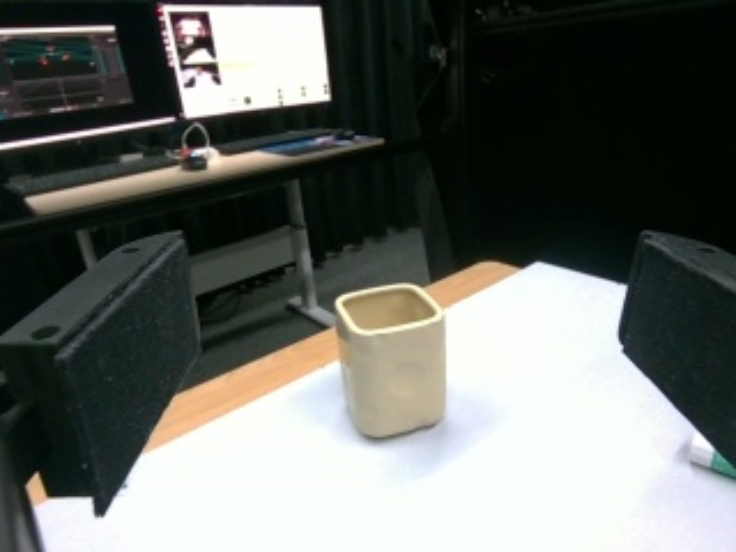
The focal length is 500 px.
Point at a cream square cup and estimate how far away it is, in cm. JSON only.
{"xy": [392, 330], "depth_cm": 38.6}
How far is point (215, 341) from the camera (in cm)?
196.5
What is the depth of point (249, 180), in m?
1.261
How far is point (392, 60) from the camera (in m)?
2.708
